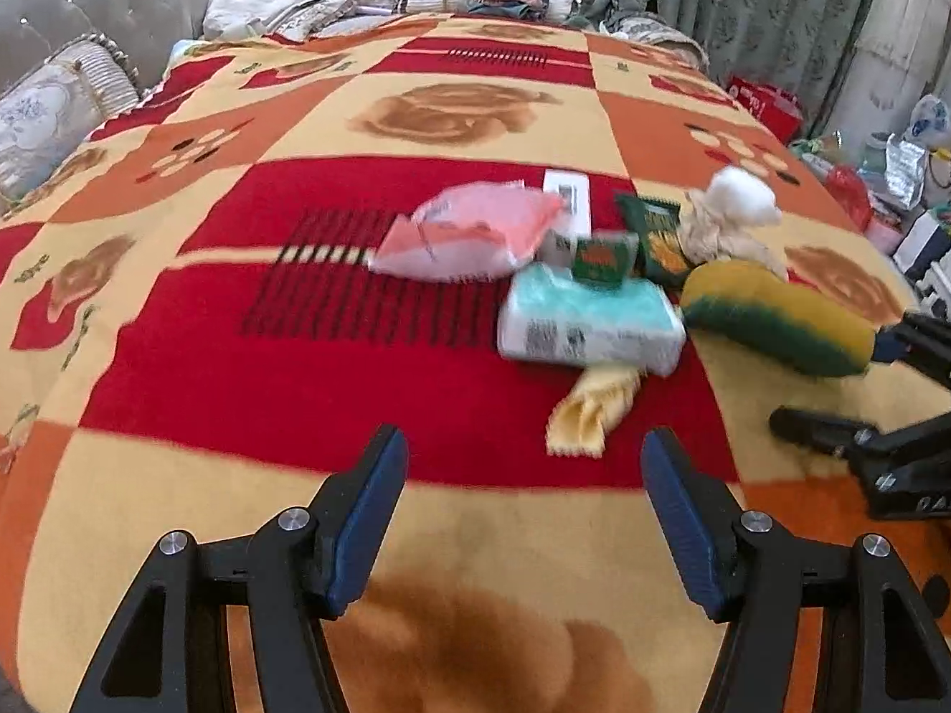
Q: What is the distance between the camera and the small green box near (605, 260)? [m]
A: About 0.193 meters.
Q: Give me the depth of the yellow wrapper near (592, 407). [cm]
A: About 17.3 centimeters.
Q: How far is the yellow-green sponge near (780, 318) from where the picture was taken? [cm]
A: About 18.5 centimeters.
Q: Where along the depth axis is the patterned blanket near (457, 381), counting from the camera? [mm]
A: About 187 millimeters.
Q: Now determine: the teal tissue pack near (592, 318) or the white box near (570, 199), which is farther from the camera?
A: The white box.
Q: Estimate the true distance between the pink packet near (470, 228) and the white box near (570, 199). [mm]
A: About 82 millimeters.
